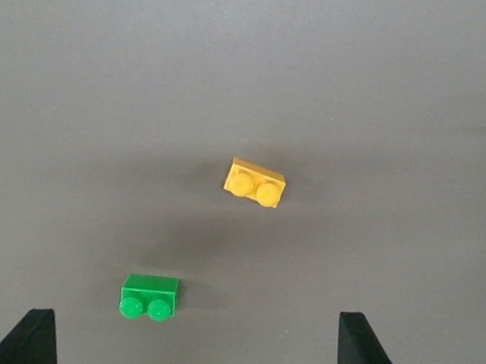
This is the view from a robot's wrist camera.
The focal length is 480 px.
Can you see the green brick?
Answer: yes
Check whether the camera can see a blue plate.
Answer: no
